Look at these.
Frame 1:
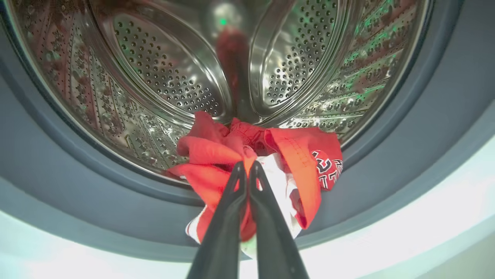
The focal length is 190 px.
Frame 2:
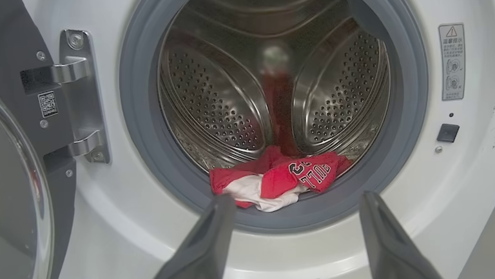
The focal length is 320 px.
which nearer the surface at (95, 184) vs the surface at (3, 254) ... surface at (3, 254)
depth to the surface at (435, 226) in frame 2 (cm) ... 36.3
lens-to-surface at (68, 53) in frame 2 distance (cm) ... 31.1
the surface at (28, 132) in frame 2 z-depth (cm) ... 26.4
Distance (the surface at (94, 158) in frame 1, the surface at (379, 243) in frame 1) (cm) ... 27.0
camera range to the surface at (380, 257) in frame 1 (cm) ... 17.5
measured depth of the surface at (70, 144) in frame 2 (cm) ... 31.7
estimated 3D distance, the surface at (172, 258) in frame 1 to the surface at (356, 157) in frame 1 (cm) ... 19.1
